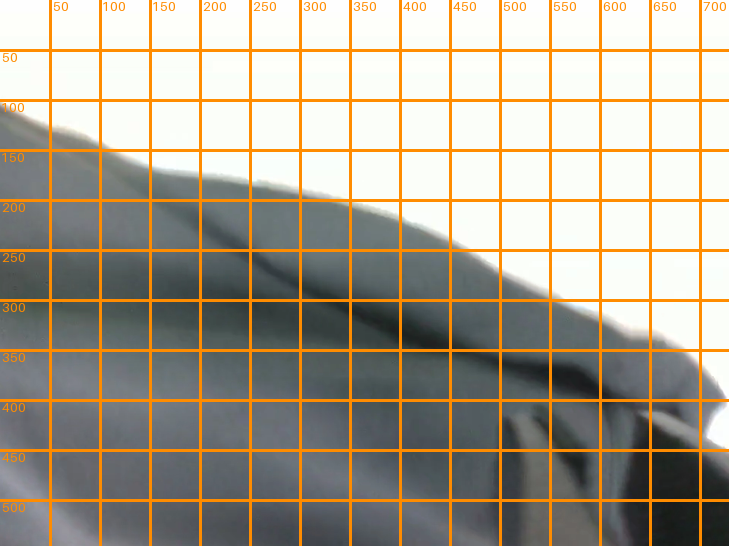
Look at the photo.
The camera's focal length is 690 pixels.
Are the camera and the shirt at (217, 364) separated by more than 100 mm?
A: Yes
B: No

A: Yes

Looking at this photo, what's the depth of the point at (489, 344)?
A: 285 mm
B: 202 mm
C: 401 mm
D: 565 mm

B: 202 mm

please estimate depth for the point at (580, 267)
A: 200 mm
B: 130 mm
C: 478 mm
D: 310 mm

A: 200 mm

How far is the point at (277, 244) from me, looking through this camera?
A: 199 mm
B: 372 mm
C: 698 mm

A: 199 mm

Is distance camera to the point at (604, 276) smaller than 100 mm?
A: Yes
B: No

B: No

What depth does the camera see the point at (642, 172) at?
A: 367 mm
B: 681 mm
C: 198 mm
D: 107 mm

C: 198 mm

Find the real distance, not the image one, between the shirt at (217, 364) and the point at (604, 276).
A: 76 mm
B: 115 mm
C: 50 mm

B: 115 mm

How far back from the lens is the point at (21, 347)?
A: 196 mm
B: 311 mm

A: 196 mm

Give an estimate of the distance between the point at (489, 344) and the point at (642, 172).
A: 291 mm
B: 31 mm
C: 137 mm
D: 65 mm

D: 65 mm

